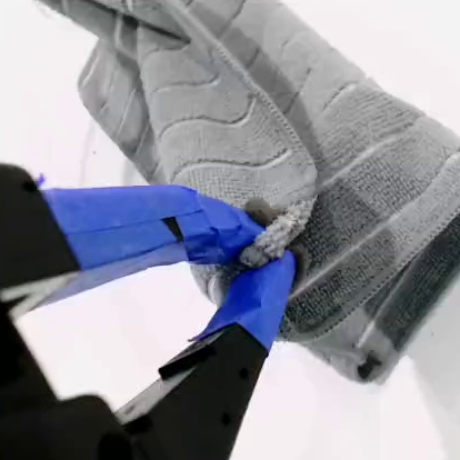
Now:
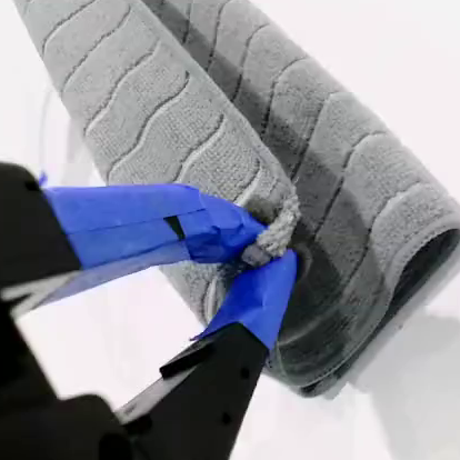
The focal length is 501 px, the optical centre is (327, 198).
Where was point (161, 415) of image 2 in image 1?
on the gripper
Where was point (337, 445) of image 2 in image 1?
out of view
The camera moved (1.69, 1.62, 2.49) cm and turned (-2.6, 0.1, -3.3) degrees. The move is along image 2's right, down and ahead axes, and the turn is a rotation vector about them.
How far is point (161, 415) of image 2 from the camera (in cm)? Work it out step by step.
Match in image 1: it moves with the camera, so can't triangulate
Estimated depth ≈ 7.6 cm
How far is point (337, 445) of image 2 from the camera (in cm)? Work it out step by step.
Match in image 1: out of view, so can't triangulate
Estimated depth ≈ 19.1 cm
